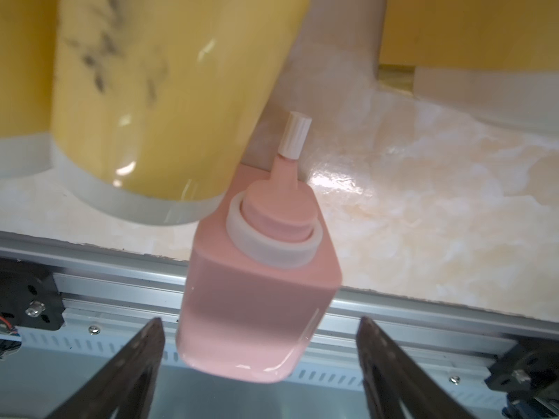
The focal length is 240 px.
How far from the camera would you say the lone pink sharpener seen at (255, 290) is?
roughly 7.8 cm
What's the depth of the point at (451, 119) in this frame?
roughly 13.0 cm
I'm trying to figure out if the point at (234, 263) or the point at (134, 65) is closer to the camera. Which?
the point at (134, 65)
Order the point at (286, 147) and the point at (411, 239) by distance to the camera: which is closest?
the point at (286, 147)
